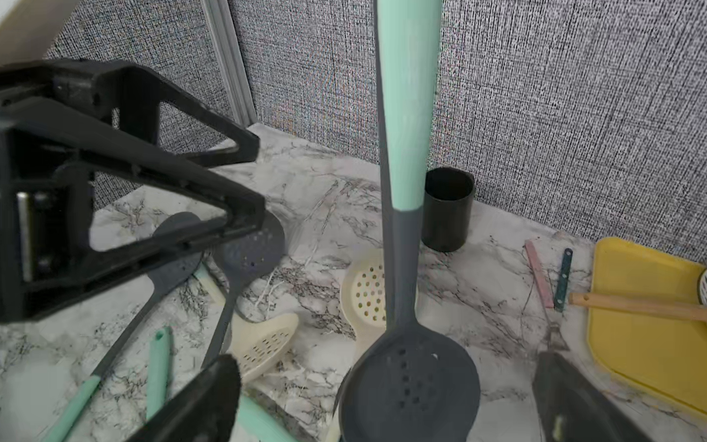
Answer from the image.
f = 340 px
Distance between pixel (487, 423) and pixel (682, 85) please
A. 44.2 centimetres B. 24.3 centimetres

A

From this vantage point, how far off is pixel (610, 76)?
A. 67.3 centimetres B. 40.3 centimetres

B

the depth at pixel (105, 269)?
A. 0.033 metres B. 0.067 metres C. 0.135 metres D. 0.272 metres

C

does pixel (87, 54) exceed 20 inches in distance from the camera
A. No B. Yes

B

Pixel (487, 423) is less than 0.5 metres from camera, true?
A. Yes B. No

A

